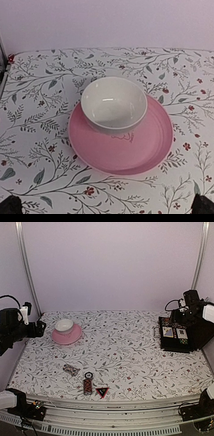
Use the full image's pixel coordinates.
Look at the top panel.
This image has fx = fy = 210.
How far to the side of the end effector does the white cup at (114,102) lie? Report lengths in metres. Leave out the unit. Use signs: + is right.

0.014

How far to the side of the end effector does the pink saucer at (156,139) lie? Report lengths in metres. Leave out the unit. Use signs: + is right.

0.096

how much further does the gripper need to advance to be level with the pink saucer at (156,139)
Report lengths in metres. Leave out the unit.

0.259

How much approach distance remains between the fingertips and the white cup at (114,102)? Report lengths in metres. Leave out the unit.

0.304

